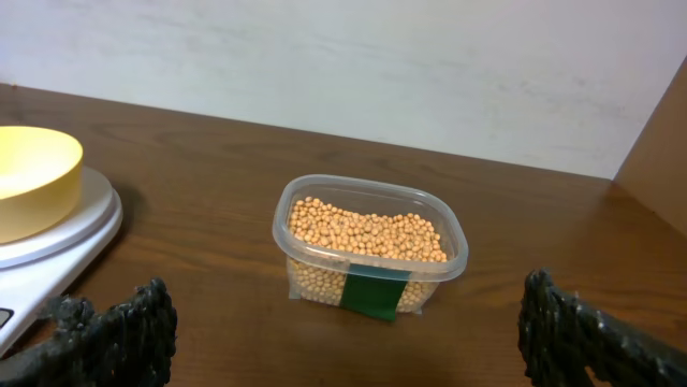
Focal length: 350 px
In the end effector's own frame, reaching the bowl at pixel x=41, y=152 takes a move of 0.266 m left, 0.024 m down and 0.218 m forward.
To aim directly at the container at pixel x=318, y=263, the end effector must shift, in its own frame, down.
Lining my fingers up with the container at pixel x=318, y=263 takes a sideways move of 0.016 m left.
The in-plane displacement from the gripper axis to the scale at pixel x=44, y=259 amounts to 0.227 m left and 0.086 m down.
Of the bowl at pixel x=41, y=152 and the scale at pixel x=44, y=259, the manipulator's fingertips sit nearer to the scale.
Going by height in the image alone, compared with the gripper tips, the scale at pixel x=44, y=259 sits higher.
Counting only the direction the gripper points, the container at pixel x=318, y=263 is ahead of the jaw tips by 0.133 m.
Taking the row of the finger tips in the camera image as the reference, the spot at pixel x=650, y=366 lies below it.
